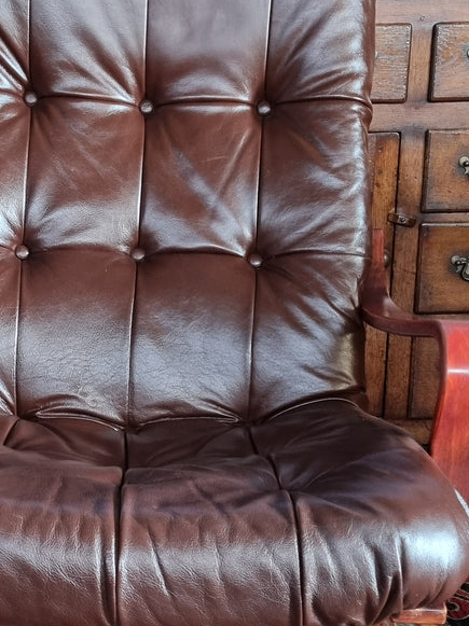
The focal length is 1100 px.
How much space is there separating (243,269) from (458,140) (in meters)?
0.75

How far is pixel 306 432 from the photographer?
52.6 inches

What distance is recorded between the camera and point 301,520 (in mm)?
1028

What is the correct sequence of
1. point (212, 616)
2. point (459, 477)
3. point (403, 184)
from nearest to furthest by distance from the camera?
point (212, 616) < point (459, 477) < point (403, 184)

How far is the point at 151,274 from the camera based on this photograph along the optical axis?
5.08 feet

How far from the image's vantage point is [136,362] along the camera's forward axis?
1.51m

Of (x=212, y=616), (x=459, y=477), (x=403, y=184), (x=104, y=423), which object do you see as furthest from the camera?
(x=403, y=184)

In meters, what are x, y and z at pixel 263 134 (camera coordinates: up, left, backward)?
(0.25, -0.04, -1.61)

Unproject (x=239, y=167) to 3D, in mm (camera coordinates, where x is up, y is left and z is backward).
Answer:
(203, -5, -1588)

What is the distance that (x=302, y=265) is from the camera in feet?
5.07

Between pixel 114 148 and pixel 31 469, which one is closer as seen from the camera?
pixel 31 469

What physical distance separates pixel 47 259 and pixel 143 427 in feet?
0.91

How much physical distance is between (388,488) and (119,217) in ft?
2.18

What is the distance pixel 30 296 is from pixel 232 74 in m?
0.42

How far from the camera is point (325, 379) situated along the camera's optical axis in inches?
59.1

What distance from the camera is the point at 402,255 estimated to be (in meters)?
2.18

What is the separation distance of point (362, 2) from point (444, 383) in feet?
2.13

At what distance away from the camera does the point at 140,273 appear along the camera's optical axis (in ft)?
5.10

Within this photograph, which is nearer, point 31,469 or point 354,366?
point 31,469

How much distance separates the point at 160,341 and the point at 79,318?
0.12 metres

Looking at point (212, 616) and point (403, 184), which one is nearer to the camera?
point (212, 616)

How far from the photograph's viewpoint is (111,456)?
1.34 metres

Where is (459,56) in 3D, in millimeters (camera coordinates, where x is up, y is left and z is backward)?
(464, -405, -2124)
